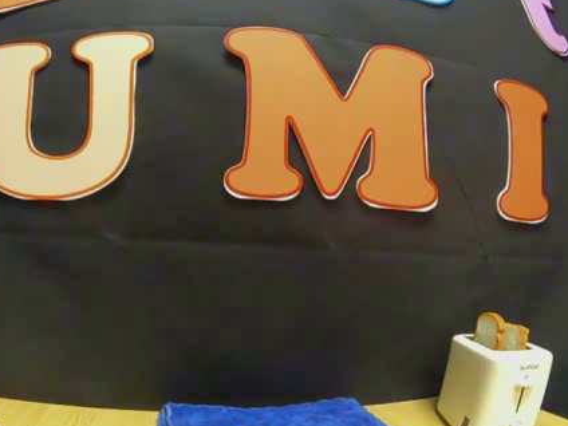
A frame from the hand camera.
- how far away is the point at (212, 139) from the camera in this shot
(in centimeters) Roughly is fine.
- 60 centimeters.
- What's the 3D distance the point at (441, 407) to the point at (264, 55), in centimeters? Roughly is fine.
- About 70 centimeters apart.
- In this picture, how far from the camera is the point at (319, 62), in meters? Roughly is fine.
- Maybe 0.66 meters.
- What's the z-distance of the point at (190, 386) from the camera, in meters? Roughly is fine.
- 0.57 meters from the camera.
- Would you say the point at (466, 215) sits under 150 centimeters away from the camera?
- Yes
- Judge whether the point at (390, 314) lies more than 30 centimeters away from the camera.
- Yes
